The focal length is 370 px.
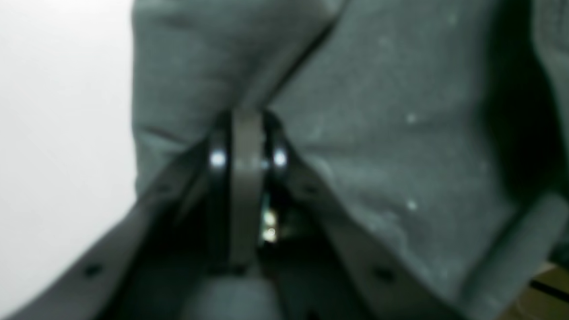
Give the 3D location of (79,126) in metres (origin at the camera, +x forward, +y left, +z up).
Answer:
(0.106, 0.063, 0.010)

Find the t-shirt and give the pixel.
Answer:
(406, 79)

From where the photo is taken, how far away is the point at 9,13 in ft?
0.310

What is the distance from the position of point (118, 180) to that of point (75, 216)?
0.68 inches

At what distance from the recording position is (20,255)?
0.338ft

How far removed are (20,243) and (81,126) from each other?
0.040m

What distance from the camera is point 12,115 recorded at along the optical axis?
98 mm

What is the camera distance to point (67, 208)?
0.108 m

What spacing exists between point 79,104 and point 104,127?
0.40 inches

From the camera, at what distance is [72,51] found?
10.3cm

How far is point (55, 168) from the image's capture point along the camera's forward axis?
0.344 feet

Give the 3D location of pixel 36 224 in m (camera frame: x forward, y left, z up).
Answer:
(0.104, 0.076, -0.020)

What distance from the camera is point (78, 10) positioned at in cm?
10.2

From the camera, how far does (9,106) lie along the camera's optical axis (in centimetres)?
9.7

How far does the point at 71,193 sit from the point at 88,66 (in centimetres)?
4.0
